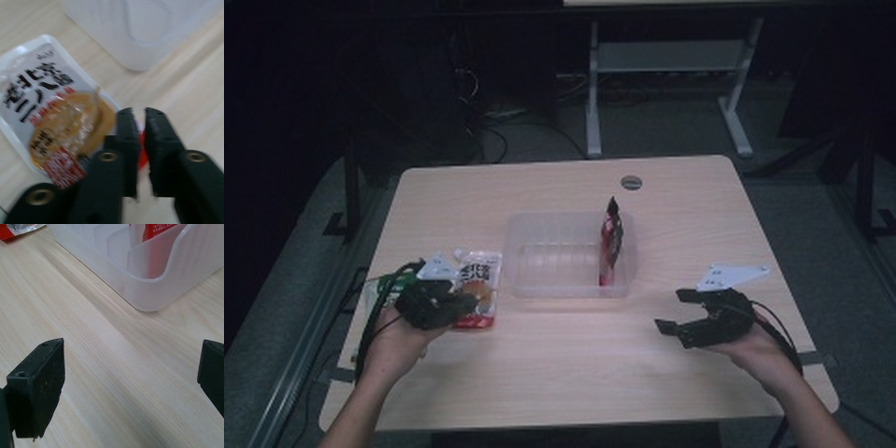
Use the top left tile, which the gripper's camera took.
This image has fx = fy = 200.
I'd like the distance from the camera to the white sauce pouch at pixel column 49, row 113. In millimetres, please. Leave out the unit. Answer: 168
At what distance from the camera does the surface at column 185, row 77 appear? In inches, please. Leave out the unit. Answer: 7.8
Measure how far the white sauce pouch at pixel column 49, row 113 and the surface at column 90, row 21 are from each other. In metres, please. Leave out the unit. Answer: 0.094
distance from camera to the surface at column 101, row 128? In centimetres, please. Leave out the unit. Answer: 16.1
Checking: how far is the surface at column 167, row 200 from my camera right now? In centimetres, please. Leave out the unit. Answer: 15.6
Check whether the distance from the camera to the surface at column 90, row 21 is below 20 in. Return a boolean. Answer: True
